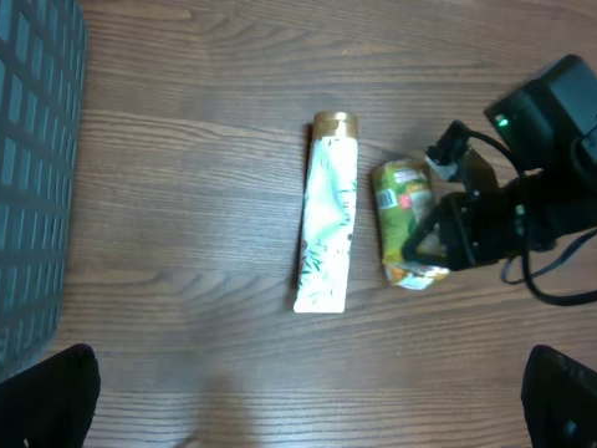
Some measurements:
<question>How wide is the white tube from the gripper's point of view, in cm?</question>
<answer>5.8 cm</answer>
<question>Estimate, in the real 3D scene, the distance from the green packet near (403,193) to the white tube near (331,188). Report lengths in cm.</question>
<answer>7.5 cm</answer>
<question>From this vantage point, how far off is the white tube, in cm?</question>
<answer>41.9 cm</answer>
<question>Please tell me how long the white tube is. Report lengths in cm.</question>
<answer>20.8 cm</answer>
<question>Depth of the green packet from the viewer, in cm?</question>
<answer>41.8 cm</answer>
